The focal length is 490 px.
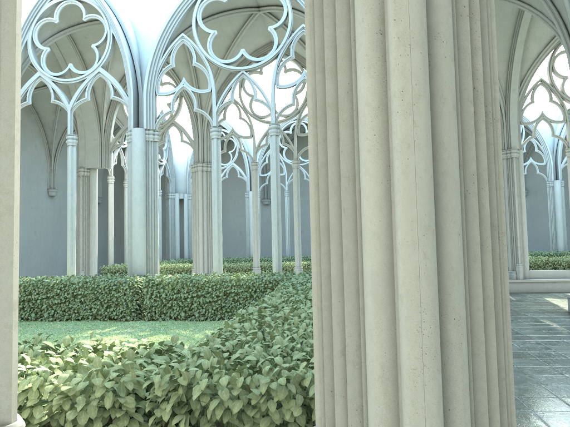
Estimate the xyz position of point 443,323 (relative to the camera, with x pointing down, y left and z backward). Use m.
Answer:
(0.35, -0.51, -1.58)

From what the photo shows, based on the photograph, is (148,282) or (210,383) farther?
(148,282)

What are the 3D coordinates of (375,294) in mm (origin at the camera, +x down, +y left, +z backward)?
(268, -297, -1622)

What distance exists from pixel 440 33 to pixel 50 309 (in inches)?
395

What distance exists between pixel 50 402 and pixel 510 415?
2.15 meters

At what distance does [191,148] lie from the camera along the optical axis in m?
25.0

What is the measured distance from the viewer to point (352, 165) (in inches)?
68.8

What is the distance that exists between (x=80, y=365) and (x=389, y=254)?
1.82 metres

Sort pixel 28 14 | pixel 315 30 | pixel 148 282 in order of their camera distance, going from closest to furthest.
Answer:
pixel 315 30, pixel 148 282, pixel 28 14

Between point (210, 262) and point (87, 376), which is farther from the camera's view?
point (210, 262)

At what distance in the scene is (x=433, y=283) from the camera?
152 centimetres

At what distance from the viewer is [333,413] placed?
1777mm

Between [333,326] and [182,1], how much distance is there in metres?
10.6

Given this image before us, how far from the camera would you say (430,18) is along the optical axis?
1.64 m

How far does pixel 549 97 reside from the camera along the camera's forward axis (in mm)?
14388

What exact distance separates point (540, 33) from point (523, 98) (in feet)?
6.10

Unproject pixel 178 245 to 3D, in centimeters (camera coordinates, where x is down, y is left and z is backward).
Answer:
(153, 507, -2359)

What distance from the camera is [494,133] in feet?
5.84

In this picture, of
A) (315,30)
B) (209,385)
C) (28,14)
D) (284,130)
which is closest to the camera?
(315,30)

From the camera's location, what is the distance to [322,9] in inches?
73.6

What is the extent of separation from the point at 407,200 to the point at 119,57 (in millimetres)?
15362

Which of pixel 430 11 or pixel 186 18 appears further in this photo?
pixel 186 18

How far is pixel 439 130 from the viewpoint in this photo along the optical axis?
5.31ft
